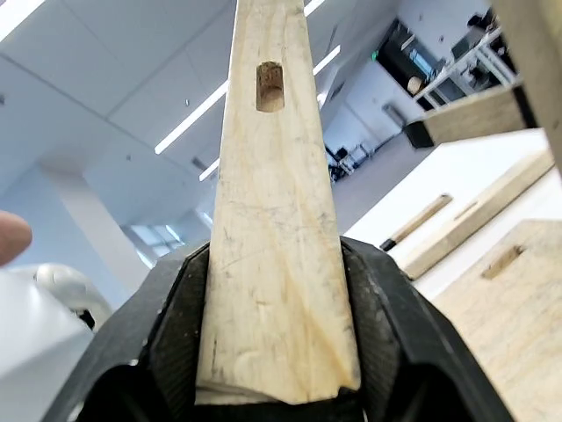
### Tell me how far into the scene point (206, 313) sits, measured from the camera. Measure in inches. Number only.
2.7

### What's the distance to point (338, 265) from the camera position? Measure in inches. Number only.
2.7

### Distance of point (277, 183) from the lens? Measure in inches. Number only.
3.3

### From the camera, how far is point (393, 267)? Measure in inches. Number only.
2.7

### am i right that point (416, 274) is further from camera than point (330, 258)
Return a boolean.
True

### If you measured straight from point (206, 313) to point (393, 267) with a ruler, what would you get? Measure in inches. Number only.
2.0

